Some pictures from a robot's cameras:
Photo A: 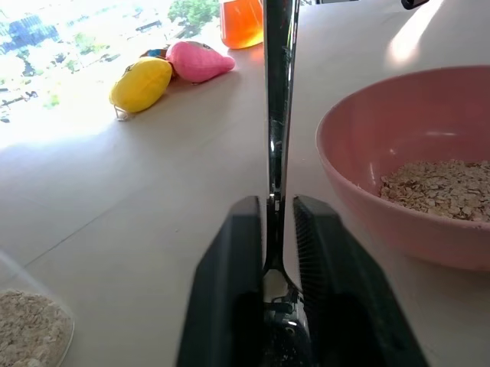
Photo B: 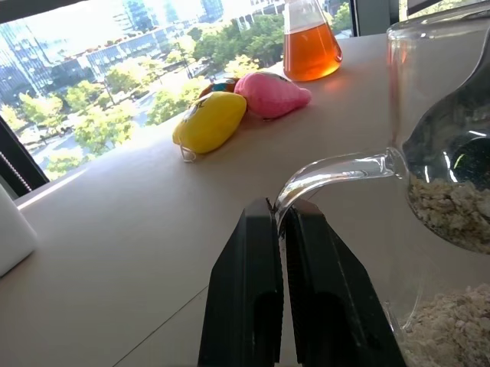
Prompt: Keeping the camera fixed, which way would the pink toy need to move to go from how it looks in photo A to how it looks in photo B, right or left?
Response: right

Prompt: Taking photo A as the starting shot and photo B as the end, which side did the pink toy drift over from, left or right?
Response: left

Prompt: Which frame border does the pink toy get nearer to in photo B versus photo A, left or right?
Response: right

